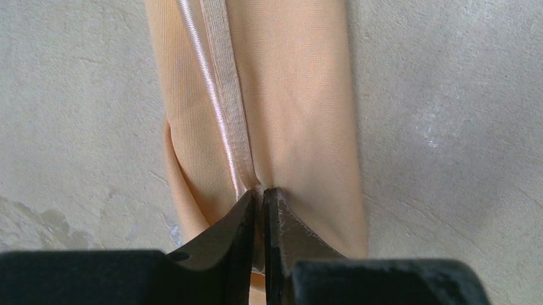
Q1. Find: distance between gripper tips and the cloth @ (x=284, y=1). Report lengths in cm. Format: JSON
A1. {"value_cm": 9}

